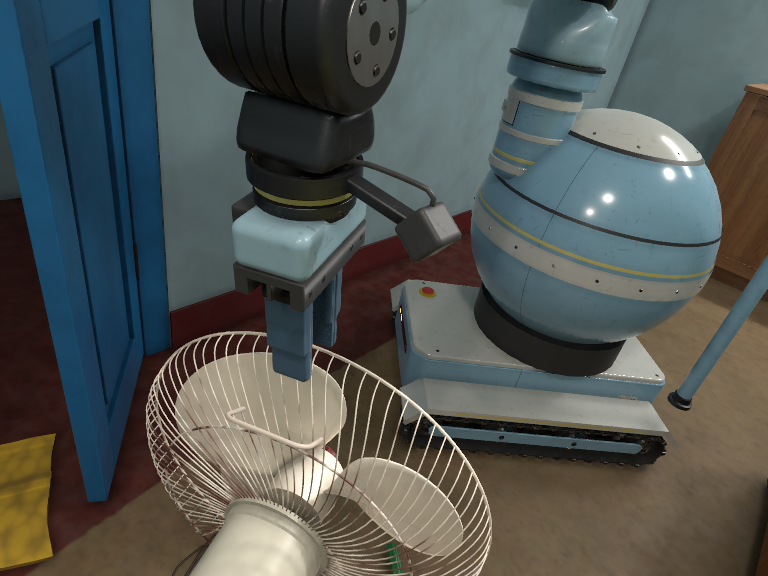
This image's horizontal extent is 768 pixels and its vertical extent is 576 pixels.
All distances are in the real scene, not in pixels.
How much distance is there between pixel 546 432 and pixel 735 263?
1.554 metres

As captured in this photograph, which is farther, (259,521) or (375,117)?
(375,117)

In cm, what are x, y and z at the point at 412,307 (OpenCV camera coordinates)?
(7.4, 5.1, 130.3)

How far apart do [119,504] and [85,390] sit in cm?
30.1

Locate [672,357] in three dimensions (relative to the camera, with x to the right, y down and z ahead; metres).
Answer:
(0.983, 0.237, 1.709)

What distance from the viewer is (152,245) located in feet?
3.717

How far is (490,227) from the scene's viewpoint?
1.072 meters

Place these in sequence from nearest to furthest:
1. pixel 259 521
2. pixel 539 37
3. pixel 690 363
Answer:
pixel 259 521 → pixel 539 37 → pixel 690 363

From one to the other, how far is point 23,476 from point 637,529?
4.131 feet

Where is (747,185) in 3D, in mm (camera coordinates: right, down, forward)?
(1544, -435, 2129)

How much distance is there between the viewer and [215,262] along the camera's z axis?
1.287 m

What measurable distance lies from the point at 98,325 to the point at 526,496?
939 millimetres

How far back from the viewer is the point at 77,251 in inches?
28.09

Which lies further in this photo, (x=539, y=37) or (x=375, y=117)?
(x=375, y=117)

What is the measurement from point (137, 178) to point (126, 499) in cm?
63.3

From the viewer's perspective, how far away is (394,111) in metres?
1.518

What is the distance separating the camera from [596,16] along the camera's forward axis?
2.877 ft

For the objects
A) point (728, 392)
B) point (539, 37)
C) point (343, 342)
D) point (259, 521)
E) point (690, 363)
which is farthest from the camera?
point (690, 363)

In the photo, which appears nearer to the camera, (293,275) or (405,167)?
(293,275)

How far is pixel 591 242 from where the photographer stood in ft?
3.067

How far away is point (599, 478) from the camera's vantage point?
1.203m

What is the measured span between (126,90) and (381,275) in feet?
3.462

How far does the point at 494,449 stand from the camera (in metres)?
1.207
